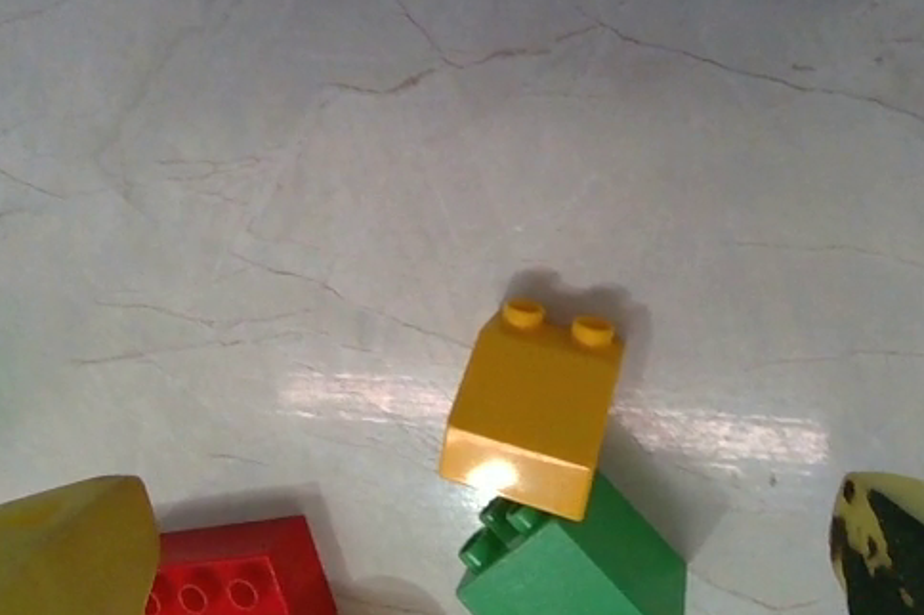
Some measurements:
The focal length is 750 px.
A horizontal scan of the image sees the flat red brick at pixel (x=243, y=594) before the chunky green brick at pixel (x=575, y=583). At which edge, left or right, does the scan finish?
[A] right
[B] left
[A] right
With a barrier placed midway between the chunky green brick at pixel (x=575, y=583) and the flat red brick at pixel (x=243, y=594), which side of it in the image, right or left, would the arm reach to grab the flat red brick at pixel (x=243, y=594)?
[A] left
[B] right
[A] left
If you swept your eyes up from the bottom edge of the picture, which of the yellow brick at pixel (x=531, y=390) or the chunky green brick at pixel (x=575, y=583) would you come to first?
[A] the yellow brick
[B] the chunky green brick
[B] the chunky green brick
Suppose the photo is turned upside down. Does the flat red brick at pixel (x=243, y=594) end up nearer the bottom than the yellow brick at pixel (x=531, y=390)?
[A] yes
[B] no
[B] no
